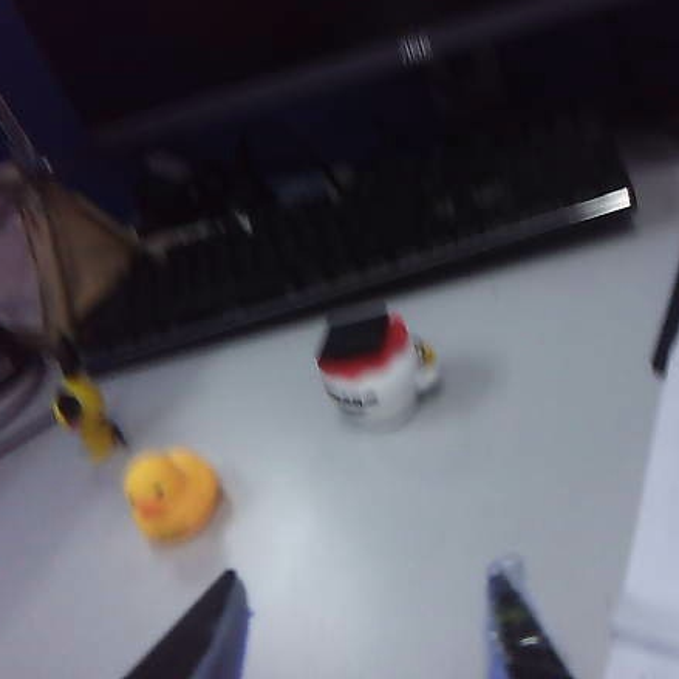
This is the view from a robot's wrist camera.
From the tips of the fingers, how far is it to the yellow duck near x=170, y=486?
29.2 centimetres
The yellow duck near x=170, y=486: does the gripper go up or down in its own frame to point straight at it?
down
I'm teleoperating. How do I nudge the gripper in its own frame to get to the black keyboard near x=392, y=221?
left: 2.7 centimetres, down: 13.7 centimetres and forward: 41.2 centimetres
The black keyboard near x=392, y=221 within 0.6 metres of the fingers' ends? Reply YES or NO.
YES
